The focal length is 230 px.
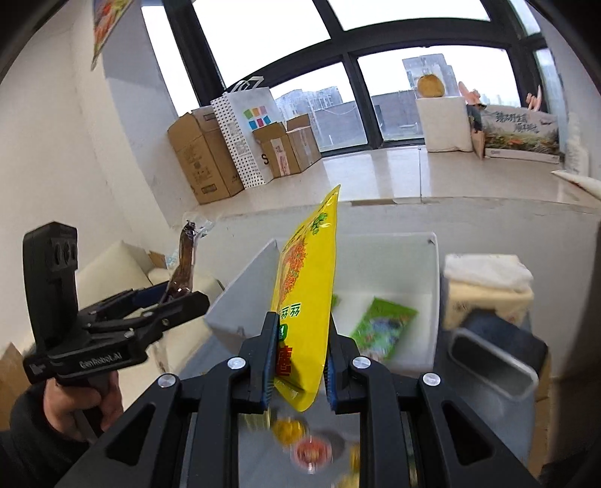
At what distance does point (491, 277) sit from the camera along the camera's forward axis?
20.3 centimetres

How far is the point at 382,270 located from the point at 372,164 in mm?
421

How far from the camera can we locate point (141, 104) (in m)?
0.641

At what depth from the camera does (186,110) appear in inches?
35.76

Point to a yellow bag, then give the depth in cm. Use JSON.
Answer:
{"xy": [306, 300], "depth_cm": 9.8}

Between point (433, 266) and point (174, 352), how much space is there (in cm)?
91.9

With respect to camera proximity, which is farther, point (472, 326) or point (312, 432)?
point (312, 432)

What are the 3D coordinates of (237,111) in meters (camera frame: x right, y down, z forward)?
(-0.215, -0.545, 0.703)

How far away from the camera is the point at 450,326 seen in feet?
0.862

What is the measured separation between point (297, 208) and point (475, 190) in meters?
0.385

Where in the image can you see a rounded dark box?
[500, 360]

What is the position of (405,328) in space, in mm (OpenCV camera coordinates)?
(160, 101, 302)

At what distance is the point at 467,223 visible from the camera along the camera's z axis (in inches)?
13.21

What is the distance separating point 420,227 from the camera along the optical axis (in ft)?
1.294

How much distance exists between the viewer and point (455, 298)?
240 mm

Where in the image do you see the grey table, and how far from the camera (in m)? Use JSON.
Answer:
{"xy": [345, 428], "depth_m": 0.222}

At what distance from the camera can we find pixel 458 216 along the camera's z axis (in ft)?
1.115

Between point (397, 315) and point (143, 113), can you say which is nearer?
point (397, 315)

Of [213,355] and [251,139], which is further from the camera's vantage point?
[251,139]

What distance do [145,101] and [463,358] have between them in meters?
1.251
